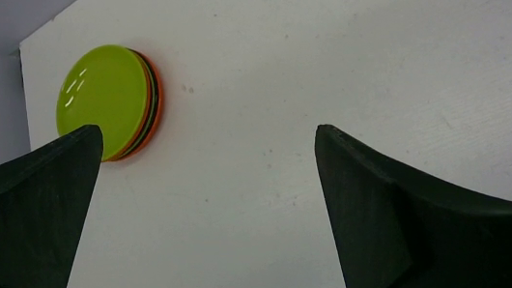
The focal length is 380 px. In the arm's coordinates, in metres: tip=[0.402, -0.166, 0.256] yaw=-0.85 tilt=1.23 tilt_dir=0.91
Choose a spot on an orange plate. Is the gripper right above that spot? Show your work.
Orange plate: pixel (161, 96)
Going straight down, the gripper lands at: (343, 173)
Gap right in the image ~ -0.209 m
Gap up in the image ~ 0.103 m
Image right, in the arm's axes = (cos(yaw), sin(yaw)) = (cos(-0.85), sin(-0.85)) = (0.660, -0.751)
Image up, in the arm's axes = (-sin(yaw), cos(yaw)) = (0.751, 0.660)
Move = gap right * image right + gap up * image up = -0.209 * (0.660, -0.751) + 0.103 * (0.751, 0.660) = (-0.061, 0.225) m
New position = tip + move = (0.402, -0.166) + (-0.061, 0.225) = (0.341, 0.059) m
Distance to move = sqrt((-0.061)**2 + 0.225**2) = 0.233 m
Lined up (within 0.02 m)? 0.233 >= 0.02, so no
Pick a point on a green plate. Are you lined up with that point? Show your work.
Green plate: pixel (100, 100)
Going straight down, the gripper lands at: (343, 173)
Gap right in the image ~ -0.295 m
Gap up in the image ~ 0.105 m
Image right, in the arm's axes = (cos(yaw), sin(yaw)) = (cos(-0.85), sin(-0.85)) = (0.660, -0.751)
Image up, in the arm's axes = (-sin(yaw), cos(yaw)) = (0.751, 0.660)
Move = gap right * image right + gap up * image up = -0.295 * (0.660, -0.751) + 0.105 * (0.751, 0.660) = (-0.116, 0.291) m
New position = tip + move = (0.402, -0.166) + (-0.116, 0.291) = (0.286, 0.125) m
Distance to move = sqrt((-0.116)**2 + 0.291**2) = 0.313 m
Lined up (within 0.02 m)? 0.313 >= 0.02, so no
